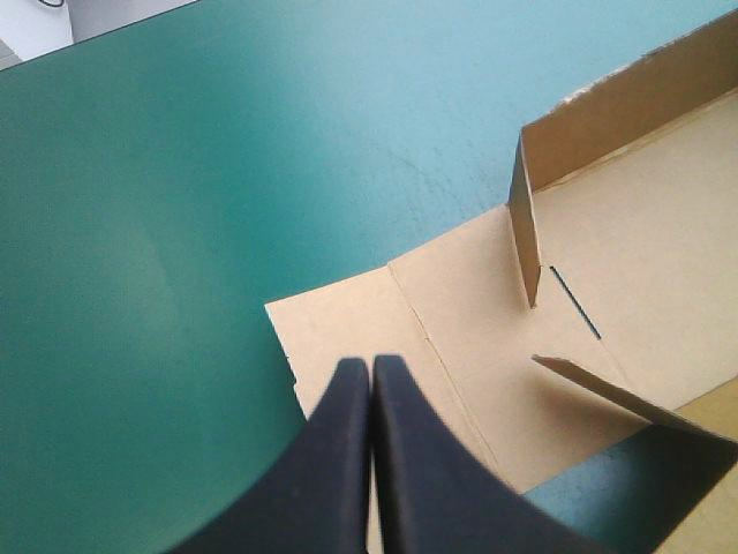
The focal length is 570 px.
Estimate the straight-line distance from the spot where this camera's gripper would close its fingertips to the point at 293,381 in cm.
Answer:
30.5

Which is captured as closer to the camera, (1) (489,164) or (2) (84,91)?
(1) (489,164)

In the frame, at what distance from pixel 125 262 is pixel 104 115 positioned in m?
0.153

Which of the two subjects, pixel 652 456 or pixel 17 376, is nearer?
pixel 652 456

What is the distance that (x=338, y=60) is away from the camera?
0.514 metres

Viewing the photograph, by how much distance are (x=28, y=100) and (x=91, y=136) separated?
0.288 feet

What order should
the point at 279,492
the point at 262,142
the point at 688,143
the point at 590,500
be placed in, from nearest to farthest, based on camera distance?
the point at 279,492
the point at 590,500
the point at 688,143
the point at 262,142

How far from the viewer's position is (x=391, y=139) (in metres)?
0.476

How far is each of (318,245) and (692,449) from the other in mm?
287

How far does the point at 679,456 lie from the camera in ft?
1.176

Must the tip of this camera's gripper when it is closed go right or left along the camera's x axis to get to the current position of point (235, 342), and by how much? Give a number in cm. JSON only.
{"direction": "left", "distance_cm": 9.9}

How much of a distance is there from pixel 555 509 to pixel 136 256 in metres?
0.361

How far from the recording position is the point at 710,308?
0.379 m

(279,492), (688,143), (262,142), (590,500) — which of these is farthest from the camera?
(262,142)

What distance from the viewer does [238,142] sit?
19.58 inches

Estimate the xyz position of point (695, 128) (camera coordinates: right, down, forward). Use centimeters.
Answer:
(24.3, -8.8, 42.3)

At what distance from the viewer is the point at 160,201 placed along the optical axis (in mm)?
487

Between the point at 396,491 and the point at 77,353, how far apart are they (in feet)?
1.444

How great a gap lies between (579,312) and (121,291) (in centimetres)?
34.9

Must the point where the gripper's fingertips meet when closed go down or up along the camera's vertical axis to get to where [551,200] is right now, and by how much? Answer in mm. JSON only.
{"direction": "up", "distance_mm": 67}

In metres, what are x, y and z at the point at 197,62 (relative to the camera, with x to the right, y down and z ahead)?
(-0.156, -0.174, 0.537)

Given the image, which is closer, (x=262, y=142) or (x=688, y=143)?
(x=688, y=143)

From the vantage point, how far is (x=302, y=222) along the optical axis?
18.10 inches

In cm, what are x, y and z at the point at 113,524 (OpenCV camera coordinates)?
(-17.3, 19.0, 39.6)

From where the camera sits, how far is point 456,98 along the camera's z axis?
48.0 cm

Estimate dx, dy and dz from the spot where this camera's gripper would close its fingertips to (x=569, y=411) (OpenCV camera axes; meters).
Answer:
(0.130, 0.073, 0.249)

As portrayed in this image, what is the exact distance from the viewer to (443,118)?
0.476m
